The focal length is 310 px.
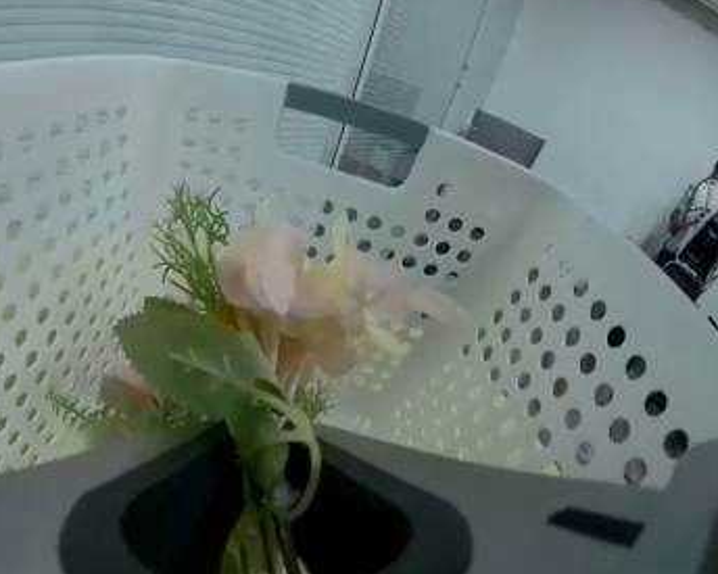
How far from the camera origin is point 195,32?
1.198 feet

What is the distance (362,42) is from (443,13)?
1.931 ft

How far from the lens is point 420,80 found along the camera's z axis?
3.900 ft

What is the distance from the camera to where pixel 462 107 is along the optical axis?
1.902 m

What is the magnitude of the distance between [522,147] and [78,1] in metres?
1.706

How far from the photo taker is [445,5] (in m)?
1.012

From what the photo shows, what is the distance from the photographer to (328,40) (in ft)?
2.108

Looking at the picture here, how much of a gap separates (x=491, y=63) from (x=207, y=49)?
2.310 meters

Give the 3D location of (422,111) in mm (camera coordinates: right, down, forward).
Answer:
(331, -800, 1397)

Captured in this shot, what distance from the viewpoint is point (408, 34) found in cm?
91.6

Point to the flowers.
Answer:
[276, 297]

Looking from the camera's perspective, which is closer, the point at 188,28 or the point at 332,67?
the point at 188,28

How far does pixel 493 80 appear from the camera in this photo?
2.269m

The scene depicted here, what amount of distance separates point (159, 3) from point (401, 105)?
3.402ft

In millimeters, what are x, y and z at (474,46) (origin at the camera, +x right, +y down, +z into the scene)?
(718, -1276, 1521)

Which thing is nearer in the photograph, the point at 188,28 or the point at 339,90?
the point at 188,28

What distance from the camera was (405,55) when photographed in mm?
986
